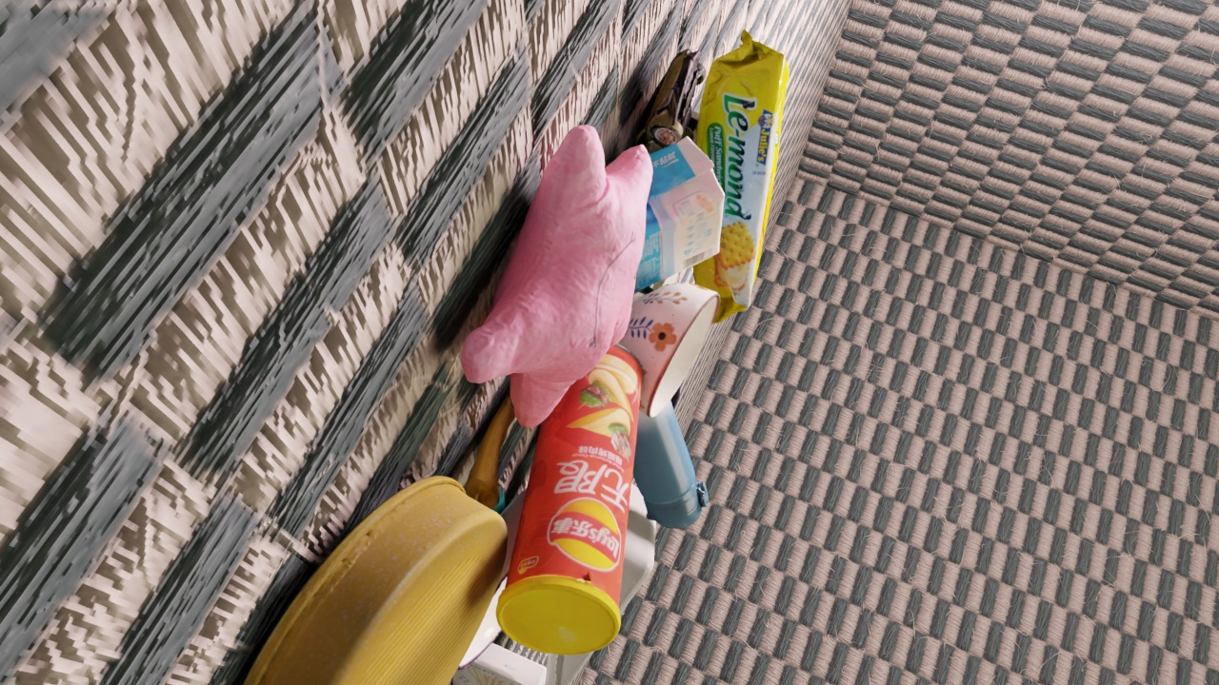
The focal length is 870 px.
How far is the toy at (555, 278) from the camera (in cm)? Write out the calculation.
Opposite edges: (642, 145), (515, 417)
Physical size parallel to the image plane: about 18.6 cm
Apparent size = sqrt((642 - 515)^2 + (417 - 145)^2) = 300 px
Distance = focal length * physical size / apparent size = 870 * 18.6 / 300 = 53.9 cm
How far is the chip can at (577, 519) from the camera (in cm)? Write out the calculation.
Opposite edges: (610, 348), (583, 654)
Physical size parallel to the image plane: about 20.2 cm
Apparent size = sqrt((610 - 583)^2 + (654 - 348)^2) = 307 px
Distance = focal length * physical size / apparent size = 870 * 20.2 / 307 = 57.2 cm
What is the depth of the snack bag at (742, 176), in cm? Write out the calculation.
Opposite edges: (755, 40), (714, 320)
Physical size parallel to the image plane: about 26.0 cm
Apparent size = sqrt((755 - 714)^2 + (320 - 40)^2) = 283 px
Distance = focal length * physical size / apparent size = 870 * 26.0 / 283 = 79.9 cm
